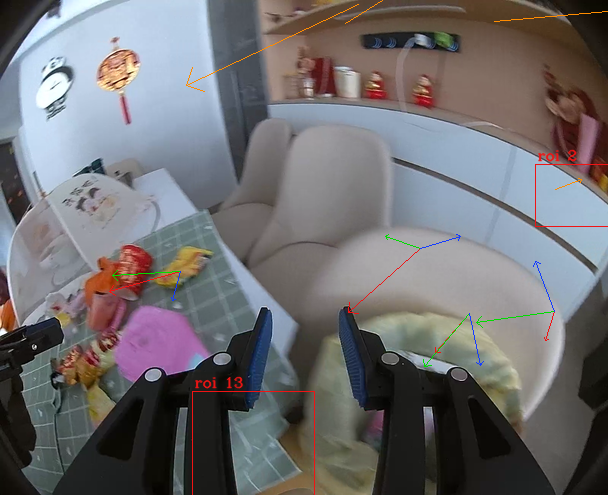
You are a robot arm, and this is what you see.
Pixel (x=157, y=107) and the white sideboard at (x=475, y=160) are 2156 millimetres apart.
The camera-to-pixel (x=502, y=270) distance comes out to 189 millimetres.
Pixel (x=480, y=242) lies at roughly 613 millimetres from the camera.
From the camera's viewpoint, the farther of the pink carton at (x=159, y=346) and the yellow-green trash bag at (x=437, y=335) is the yellow-green trash bag.
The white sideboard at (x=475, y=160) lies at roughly 513 millimetres from the camera.
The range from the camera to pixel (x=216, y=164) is 2023 millimetres.
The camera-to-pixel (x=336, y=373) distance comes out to 189 millimetres.
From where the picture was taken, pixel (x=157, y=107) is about 1382 millimetres away.
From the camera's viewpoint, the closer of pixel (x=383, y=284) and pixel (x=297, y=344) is pixel (x=383, y=284).
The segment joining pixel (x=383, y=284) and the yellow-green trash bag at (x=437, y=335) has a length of 84 millimetres.
